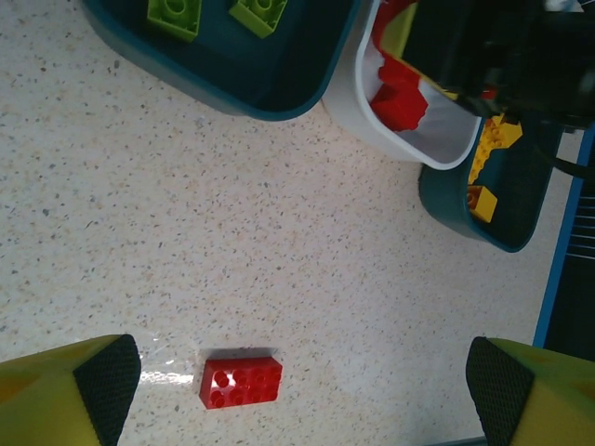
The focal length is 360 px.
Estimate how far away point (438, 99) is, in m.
0.385
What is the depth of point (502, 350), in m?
0.079
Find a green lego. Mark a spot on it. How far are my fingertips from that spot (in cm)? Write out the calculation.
Where the fingertips would meet: at (302, 355), depth ≈ 9.3 cm
Green lego: at (177, 18), depth ≈ 23.0 cm
Ahead = object depth - fingertip depth = 23.0 - 9.3 = 13.7 cm
Right of the fingertips ≈ -7.8 cm
Down from the fingertips ≈ -16.5 cm
Distance = √(ahead² + right² + down²) = √(13.7² + (-7.8)² + (-16.5)²) = 22.8 cm
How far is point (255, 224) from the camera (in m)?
0.303
